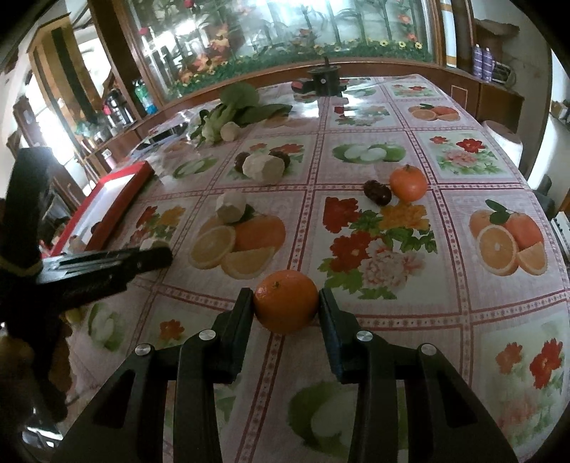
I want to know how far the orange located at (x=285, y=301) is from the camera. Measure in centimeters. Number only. 10.0
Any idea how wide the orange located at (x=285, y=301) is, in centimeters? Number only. 3.2
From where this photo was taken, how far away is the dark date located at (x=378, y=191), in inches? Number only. 6.4
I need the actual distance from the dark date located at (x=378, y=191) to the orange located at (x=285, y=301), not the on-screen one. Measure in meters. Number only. 0.119
